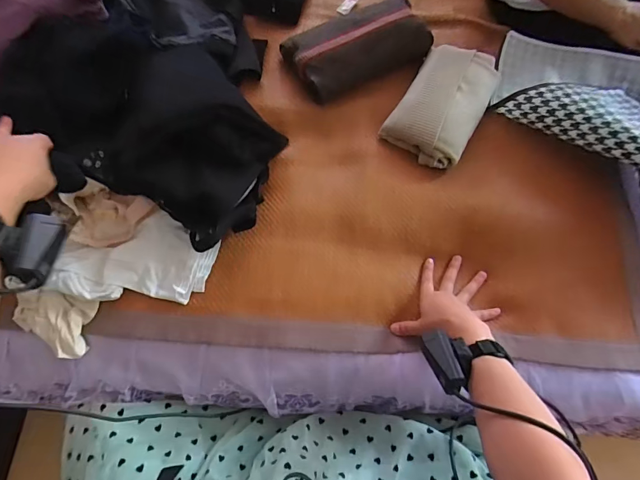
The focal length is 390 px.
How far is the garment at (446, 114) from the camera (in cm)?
69.2
